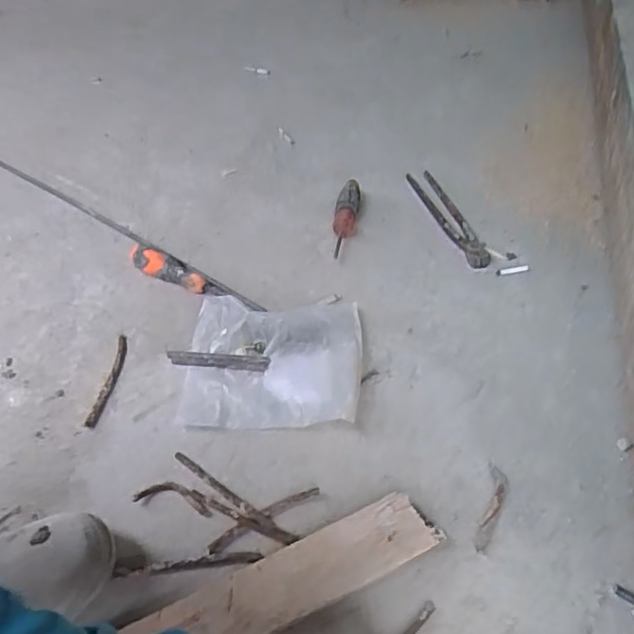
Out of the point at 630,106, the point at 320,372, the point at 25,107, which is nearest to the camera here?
the point at 320,372

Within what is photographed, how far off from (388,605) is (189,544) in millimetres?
185

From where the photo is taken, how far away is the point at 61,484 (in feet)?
1.90

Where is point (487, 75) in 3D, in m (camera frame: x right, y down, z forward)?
(0.328, -0.463, 1.132)

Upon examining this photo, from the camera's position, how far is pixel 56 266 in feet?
2.62

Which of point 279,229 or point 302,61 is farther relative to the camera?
point 302,61

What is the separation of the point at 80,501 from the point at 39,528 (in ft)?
0.20

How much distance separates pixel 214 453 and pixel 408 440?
7.85 inches

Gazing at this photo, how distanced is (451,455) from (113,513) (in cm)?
33.2

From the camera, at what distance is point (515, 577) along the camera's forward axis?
0.51 meters

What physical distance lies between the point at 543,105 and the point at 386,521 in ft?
2.68

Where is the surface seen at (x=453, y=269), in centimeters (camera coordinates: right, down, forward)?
(17.9, -6.2, 77.1)

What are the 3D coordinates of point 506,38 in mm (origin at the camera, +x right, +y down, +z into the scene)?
(384, -566, 1195)

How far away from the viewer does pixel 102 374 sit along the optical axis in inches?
26.39

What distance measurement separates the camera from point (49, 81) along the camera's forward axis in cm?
109.9

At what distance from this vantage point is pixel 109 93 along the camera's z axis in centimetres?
112.8

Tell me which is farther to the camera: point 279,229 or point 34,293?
point 279,229

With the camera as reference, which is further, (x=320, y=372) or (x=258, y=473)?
(x=320, y=372)

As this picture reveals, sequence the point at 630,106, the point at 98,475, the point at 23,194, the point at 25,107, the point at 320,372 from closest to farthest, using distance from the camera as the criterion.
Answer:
the point at 98,475, the point at 320,372, the point at 630,106, the point at 23,194, the point at 25,107

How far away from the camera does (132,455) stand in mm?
605

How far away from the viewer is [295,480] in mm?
585

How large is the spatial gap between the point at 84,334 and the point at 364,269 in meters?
0.36

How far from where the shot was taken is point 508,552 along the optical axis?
0.53m
